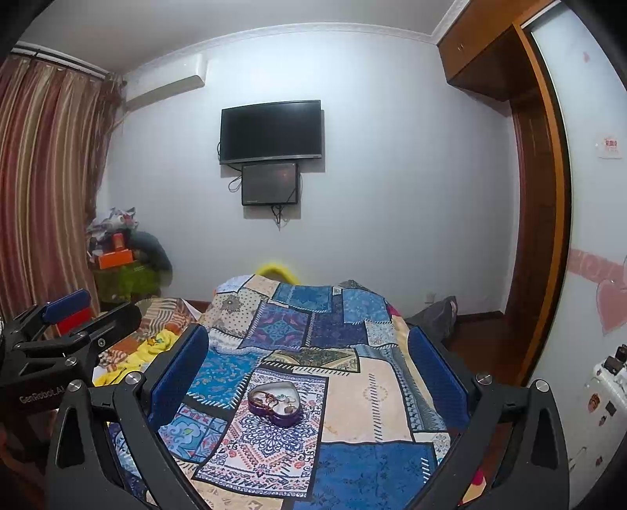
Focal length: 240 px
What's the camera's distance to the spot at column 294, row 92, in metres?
The depth is 1.466 m.

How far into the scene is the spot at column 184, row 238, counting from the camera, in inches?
Depth: 69.4 in.

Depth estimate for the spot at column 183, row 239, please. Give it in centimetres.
Approximately 176.5 cm.

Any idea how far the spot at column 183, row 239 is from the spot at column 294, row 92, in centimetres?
Just about 141.2 cm.

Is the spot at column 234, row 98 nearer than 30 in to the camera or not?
no

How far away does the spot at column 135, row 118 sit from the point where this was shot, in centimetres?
It's about 156.1 cm away.

